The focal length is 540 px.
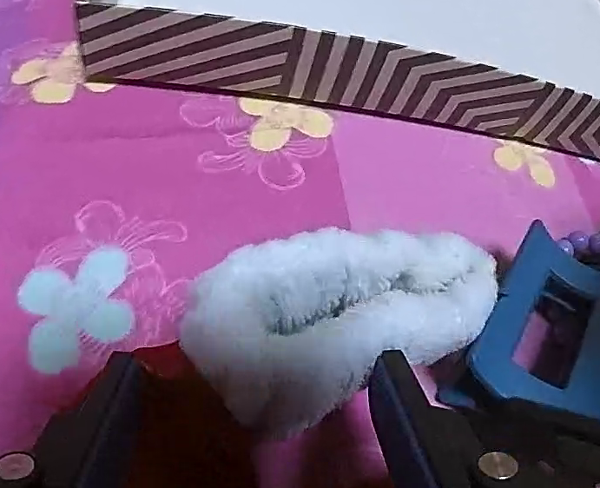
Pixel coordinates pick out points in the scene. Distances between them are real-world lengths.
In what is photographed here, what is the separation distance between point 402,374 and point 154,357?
0.248ft

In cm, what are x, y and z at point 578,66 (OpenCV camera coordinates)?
(16.5, -10.2, 27.1)

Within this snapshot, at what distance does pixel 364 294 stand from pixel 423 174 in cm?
9.1

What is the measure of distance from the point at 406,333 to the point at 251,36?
0.371 feet

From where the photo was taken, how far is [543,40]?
0.902 feet

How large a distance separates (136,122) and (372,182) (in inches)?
3.56

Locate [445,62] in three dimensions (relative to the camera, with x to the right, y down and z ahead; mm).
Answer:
(54, -65, 182)

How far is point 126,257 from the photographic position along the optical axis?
6.33 inches

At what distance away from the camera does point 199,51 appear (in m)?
0.180

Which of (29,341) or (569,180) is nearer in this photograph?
(29,341)

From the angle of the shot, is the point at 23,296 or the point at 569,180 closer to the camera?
the point at 23,296

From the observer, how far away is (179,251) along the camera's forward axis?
0.544 ft

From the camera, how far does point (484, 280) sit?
5.48 inches

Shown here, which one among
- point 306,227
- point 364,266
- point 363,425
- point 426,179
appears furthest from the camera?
point 426,179

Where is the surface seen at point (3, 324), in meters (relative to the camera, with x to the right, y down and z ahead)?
(-0.088, 0.025, 0.141)

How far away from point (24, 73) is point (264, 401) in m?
0.165

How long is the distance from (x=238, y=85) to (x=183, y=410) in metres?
0.120

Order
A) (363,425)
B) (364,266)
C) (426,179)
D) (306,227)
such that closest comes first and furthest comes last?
(364,266)
(363,425)
(306,227)
(426,179)

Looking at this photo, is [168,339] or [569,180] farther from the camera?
[569,180]

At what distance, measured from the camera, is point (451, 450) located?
8.4 cm

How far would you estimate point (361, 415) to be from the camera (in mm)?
152

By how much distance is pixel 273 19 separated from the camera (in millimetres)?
229

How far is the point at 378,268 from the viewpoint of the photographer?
5.10 inches
